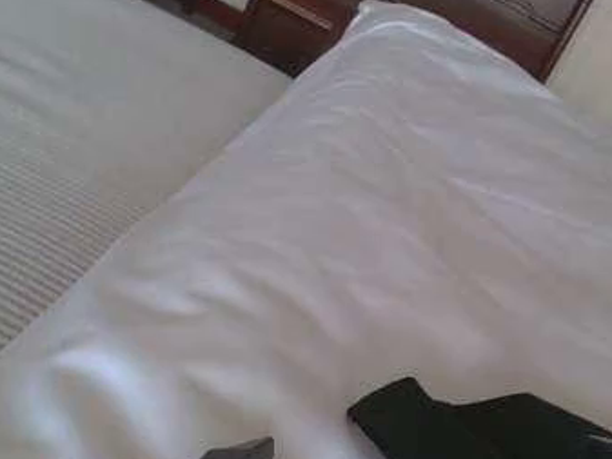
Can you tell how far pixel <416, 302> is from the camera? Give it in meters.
About 0.342 m

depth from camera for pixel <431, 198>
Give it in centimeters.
About 50.5 cm

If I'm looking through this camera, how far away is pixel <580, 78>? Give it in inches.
About 123.0 in

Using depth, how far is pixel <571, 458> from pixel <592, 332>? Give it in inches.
About 6.0 in

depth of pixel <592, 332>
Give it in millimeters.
About 391 mm

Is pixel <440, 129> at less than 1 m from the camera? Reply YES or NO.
YES

